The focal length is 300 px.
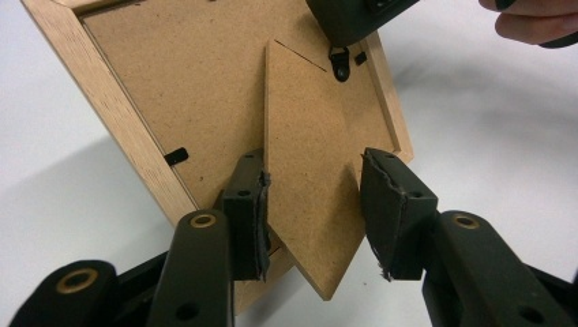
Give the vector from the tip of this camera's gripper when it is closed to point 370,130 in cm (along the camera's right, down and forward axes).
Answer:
(3.3, -2.4, 4.2)

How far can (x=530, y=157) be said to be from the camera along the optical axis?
0.19m

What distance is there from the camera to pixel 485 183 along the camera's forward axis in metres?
0.18

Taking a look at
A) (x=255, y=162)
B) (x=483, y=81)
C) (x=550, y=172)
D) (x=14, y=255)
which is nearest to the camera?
(x=255, y=162)

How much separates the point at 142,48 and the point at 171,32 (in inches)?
0.47

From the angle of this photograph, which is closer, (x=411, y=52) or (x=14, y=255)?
(x=14, y=255)

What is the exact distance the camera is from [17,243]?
13.7 cm

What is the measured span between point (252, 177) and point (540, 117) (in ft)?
0.80

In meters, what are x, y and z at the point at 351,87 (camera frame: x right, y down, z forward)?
(0.032, -0.037, 0.146)

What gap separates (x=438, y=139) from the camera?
196 mm

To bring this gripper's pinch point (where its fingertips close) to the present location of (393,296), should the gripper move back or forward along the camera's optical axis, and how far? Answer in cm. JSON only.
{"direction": "forward", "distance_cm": 2.4}

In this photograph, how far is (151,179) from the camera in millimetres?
95

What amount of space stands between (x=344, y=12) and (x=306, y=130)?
0.162 feet

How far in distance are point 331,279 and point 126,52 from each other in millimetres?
96

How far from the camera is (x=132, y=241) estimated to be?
0.14 meters

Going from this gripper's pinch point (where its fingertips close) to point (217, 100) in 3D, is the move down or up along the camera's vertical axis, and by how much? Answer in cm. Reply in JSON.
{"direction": "up", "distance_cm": 3.1}

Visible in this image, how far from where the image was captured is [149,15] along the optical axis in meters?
0.10

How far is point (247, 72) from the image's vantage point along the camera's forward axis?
0.389 ft

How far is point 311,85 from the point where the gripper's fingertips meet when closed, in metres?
0.04

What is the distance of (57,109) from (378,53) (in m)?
0.20

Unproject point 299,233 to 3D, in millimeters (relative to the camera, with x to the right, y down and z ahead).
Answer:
(3, 20, 83)

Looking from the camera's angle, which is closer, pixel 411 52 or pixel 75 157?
pixel 75 157

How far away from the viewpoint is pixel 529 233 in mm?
161

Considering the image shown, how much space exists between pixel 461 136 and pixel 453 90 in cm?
4.9

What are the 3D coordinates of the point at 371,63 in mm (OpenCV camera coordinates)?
(43, -51, 149)

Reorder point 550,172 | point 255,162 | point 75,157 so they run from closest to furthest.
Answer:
1. point 255,162
2. point 75,157
3. point 550,172
